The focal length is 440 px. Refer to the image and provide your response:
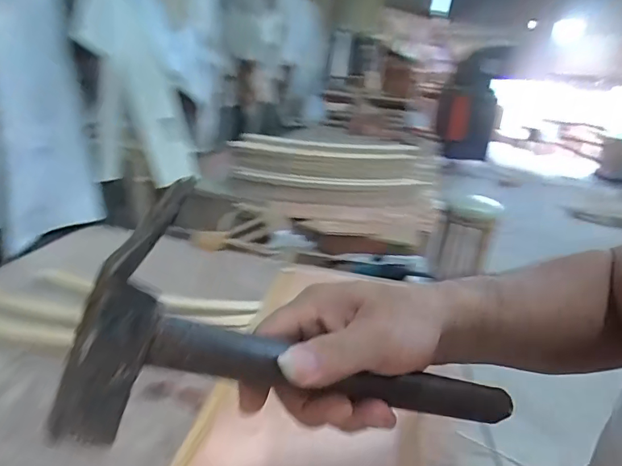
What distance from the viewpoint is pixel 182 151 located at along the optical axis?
1.518 meters

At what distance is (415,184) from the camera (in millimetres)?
2133

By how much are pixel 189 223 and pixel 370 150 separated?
3.006ft

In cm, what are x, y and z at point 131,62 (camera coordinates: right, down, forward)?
(-53.4, -50.5, 131.0)

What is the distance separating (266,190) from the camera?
1904 millimetres

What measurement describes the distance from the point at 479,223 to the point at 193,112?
184.6 cm

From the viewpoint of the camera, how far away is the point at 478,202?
275.1 cm

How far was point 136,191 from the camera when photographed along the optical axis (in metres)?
1.468

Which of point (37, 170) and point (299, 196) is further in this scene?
point (299, 196)

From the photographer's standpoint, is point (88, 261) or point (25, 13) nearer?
point (25, 13)

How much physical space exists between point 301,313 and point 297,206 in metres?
1.598

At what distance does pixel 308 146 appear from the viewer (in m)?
2.066

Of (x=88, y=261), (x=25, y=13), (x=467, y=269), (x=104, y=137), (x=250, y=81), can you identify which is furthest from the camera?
(x=467, y=269)

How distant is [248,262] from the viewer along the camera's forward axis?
133.4 centimetres

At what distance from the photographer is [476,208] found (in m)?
2.733

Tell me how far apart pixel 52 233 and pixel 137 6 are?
2.488 ft

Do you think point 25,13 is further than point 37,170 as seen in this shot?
No

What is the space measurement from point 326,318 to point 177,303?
2.859ft

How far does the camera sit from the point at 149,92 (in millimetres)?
1371

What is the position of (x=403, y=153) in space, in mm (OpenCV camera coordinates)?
(451, -387, 2154)

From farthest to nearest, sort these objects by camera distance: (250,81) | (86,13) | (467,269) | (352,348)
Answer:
(467,269) > (250,81) > (86,13) > (352,348)

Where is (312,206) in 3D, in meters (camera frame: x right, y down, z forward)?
(0.006, -0.112, 1.875)

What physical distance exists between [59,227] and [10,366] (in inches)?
26.63
